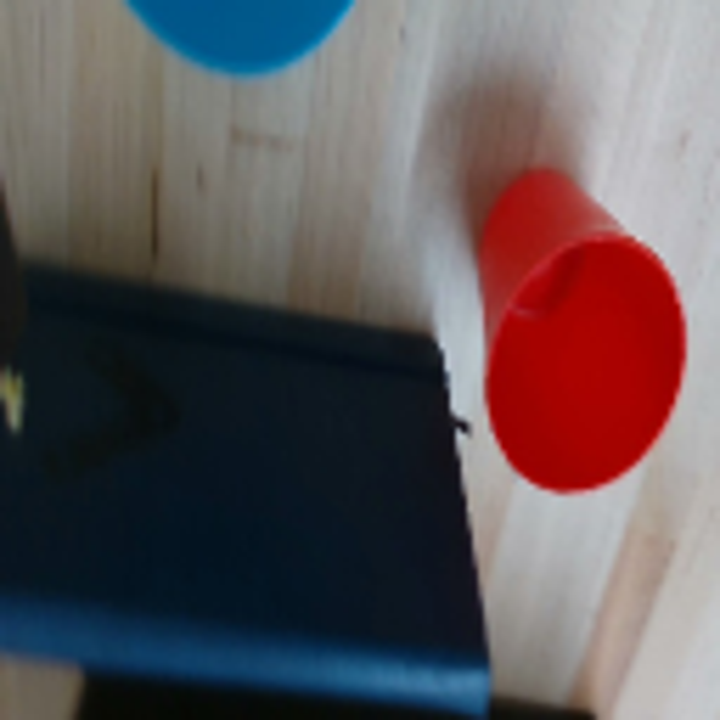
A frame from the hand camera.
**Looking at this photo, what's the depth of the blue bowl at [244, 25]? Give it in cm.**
Its depth is about 25.8 cm.

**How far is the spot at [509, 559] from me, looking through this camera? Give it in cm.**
Roughly 37.5 cm.

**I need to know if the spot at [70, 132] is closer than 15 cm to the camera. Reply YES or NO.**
NO

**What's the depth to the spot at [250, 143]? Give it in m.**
It's 0.306 m away.

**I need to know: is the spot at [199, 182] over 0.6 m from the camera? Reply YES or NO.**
NO

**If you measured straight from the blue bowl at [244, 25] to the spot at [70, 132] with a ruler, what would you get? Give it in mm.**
98 mm or so.

